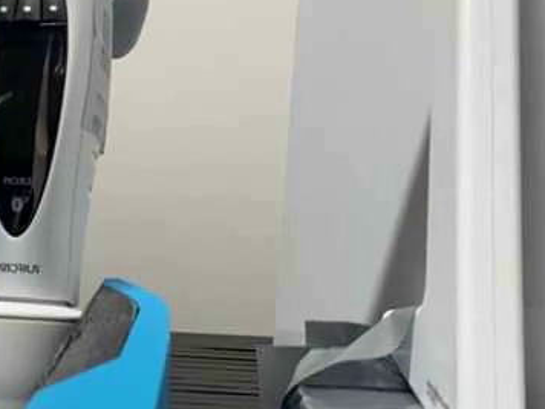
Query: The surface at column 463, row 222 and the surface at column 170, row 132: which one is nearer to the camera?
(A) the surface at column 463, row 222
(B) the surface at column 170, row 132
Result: (A)
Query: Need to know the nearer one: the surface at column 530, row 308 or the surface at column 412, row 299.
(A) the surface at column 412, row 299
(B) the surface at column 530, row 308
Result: (B)
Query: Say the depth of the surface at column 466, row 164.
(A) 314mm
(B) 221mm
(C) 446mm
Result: (B)
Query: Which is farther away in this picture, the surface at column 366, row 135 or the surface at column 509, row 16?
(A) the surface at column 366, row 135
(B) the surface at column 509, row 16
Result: (A)
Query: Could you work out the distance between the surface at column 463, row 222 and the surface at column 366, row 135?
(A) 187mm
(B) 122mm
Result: (A)
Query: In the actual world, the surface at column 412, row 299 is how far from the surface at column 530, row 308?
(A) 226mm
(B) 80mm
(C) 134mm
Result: (B)
